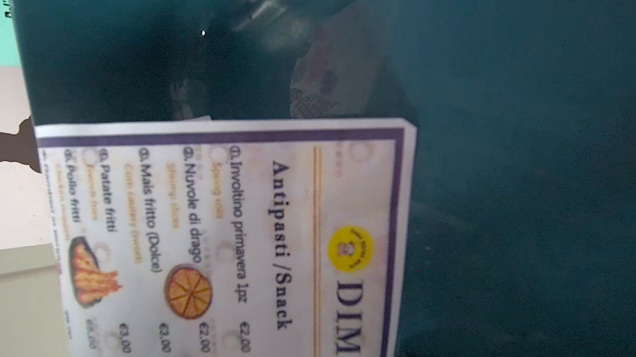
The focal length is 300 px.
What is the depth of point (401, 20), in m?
0.071
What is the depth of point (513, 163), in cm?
6.4
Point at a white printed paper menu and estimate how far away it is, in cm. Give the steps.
Pixel: (228, 232)
Edge pixels: (63, 306), (399, 301)
Apparent size = √((399 - 63)² + (306 - 301)²) = 336 px
Actual size ≈ 9.9 cm
Distance from the camera = focal length × actual size / apparent size = 300 × 9.9 / 336 = 8.8 cm
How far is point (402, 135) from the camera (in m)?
0.075
